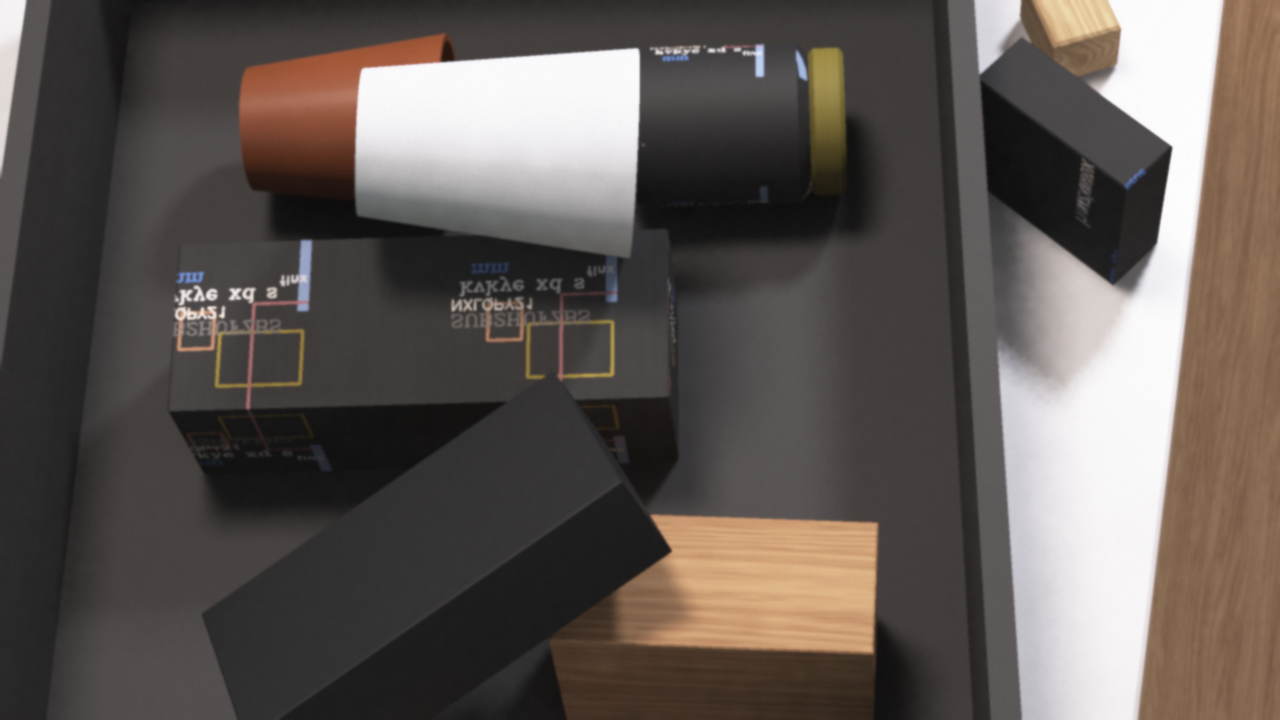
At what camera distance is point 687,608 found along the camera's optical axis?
107.8cm

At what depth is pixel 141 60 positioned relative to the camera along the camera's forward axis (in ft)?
4.38

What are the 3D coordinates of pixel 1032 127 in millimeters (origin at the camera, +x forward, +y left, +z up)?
(1199, -165, 98)

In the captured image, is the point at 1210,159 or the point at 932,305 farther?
the point at 1210,159

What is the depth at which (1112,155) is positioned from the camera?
118.3 cm

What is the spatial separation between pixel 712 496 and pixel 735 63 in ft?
0.61

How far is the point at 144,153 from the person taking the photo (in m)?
1.31

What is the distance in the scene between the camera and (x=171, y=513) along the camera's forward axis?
3.977 feet

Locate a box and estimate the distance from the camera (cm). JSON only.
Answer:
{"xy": [440, 573], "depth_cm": 104.3}

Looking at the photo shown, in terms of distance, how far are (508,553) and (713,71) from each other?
0.934 ft

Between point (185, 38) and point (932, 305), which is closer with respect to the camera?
point (932, 305)

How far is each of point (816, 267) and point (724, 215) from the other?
5.0 centimetres

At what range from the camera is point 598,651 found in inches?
42.54

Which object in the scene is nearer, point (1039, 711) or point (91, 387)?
point (1039, 711)

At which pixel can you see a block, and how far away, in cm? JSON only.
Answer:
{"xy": [732, 627], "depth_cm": 107.3}

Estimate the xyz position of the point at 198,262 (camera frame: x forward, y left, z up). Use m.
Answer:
(1.183, 0.184, 0.041)

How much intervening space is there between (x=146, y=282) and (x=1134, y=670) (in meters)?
0.47

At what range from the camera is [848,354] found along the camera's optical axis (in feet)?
4.03

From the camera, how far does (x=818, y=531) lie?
1.09 meters
